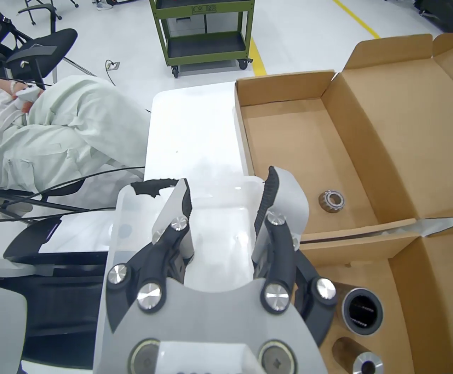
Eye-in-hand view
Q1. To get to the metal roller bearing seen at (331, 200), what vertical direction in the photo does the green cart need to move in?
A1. Down

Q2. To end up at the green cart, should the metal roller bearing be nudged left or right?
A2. Left

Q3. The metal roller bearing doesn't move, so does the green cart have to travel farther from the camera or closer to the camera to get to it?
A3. Closer

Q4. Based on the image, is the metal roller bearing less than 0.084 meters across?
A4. Yes

